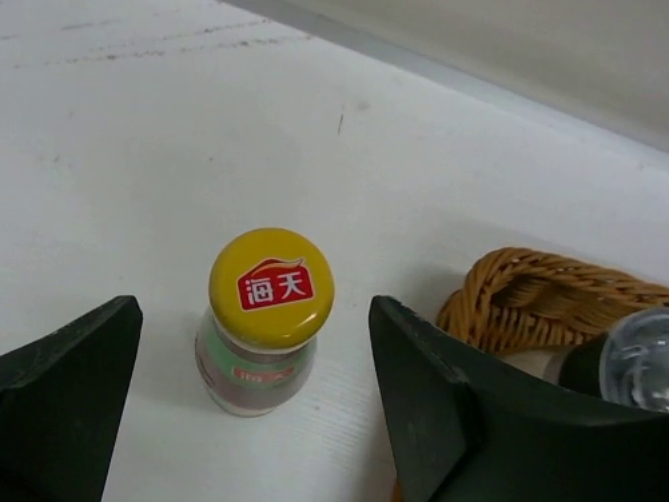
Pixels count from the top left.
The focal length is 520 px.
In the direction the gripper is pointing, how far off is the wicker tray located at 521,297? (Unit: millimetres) 92 millimeters
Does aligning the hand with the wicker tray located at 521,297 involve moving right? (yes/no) Yes
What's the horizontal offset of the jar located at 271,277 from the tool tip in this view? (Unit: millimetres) 5 millimeters right
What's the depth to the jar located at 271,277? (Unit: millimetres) 136 millimeters
